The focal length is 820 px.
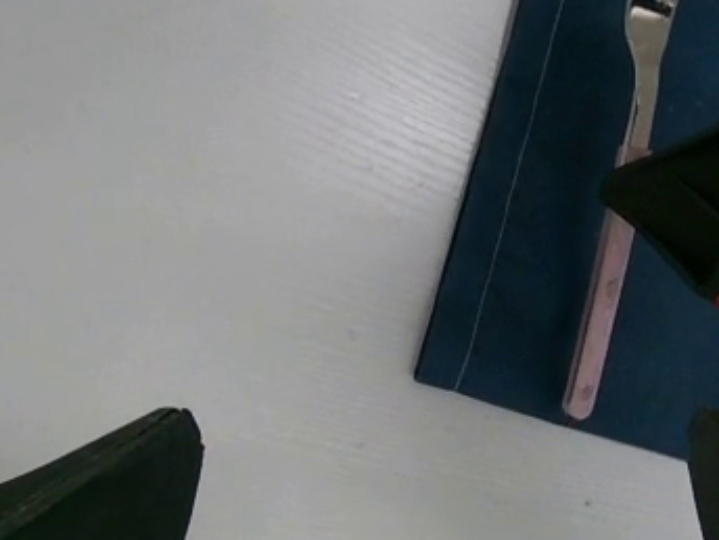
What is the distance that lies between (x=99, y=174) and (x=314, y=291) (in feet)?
0.293

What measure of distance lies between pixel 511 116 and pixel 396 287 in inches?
3.50

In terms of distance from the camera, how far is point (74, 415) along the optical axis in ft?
1.033

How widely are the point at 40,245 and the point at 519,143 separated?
192 millimetres

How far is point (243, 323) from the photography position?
32.8cm

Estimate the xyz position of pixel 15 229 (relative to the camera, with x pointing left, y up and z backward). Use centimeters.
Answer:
(12.1, 1.4, -31.2)

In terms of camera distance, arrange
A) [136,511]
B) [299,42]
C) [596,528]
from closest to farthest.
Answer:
[136,511], [299,42], [596,528]

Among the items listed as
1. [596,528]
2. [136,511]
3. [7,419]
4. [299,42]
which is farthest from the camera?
[596,528]

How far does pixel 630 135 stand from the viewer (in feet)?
1.183

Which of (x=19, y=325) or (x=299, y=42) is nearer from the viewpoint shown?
(x=19, y=325)

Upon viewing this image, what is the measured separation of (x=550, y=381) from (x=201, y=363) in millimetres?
148

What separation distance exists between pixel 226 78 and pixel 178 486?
216mm

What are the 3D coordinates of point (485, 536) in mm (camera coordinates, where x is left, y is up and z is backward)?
(-55, -117, -347)

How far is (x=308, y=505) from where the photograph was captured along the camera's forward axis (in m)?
0.332

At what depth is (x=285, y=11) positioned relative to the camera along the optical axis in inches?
13.10

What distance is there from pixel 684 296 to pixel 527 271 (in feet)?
0.267

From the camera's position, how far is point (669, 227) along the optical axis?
290mm

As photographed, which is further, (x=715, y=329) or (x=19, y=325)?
(x=715, y=329)

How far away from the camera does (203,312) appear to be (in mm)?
325

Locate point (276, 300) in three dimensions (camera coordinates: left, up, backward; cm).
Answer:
(3.2, -1.2, -33.1)

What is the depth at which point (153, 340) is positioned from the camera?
1.052 ft

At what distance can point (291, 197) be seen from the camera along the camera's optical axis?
332mm
